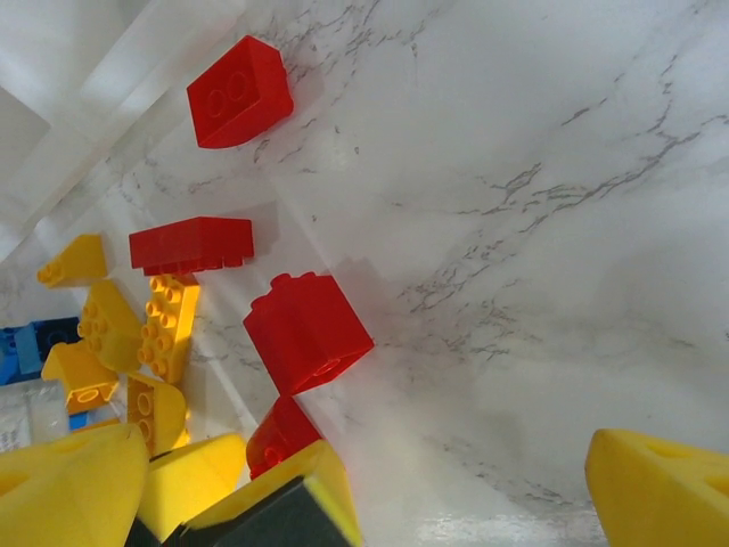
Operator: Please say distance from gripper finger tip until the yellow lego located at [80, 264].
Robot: 29.5 cm
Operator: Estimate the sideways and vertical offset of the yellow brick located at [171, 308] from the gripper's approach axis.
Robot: 11.4 cm left and 5.3 cm down
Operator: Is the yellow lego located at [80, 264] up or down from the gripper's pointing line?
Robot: down
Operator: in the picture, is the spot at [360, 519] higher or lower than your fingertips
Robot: lower
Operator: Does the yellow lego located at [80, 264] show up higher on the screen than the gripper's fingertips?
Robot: yes
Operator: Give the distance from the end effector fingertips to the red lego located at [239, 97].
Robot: 16.8 cm
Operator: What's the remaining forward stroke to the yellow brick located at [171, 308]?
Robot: 15.7 cm
